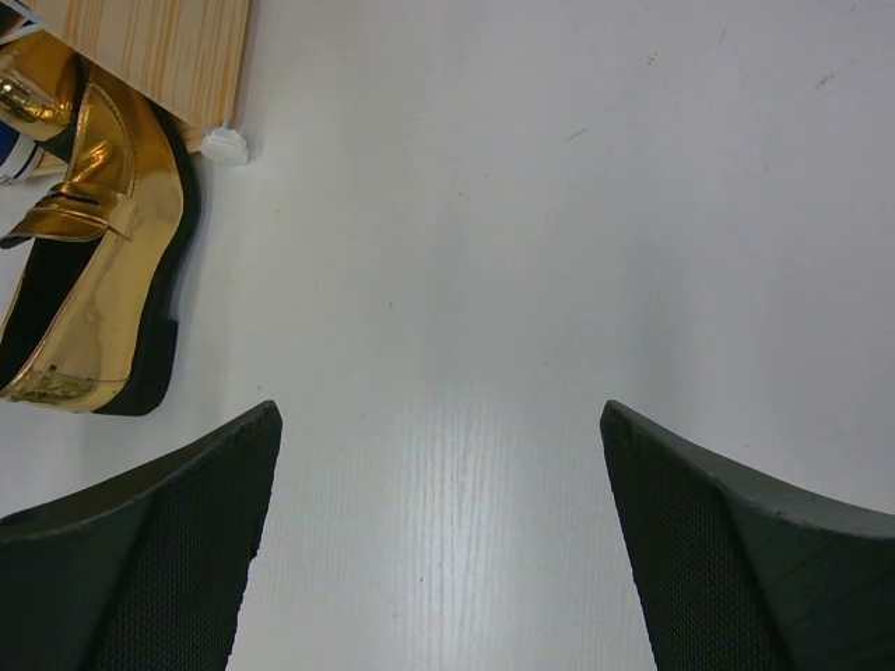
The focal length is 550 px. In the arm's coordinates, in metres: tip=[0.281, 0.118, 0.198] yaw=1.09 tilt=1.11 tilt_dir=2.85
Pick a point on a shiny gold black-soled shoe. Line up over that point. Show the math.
Shiny gold black-soled shoe: pixel (88, 338)
Where the gripper would land: (557, 434)
Error right in the picture ≈ -0.306 m
Error up in the picture ≈ 0.069 m
Picture right, in the arm's axes = (cos(yaw), sin(yaw)) = (cos(1.09), sin(1.09)) = (0.462, 0.887)
Picture up, in the arm's axes = (-sin(yaw), cos(yaw)) = (-0.887, 0.462)
Move = error right × picture right + error up × picture up = -0.306 × (0.462, 0.887) + 0.069 × (-0.887, 0.462) = (-0.203, -0.240) m
Target = tip + move = (0.281, 0.118) + (-0.203, -0.240) = (0.078, -0.122) m
Distance to move = √((-0.203)² + (-0.240)²) = 0.314 m
Lined up already (within 0.02 m)? 0.314 ≥ 0.02, so no
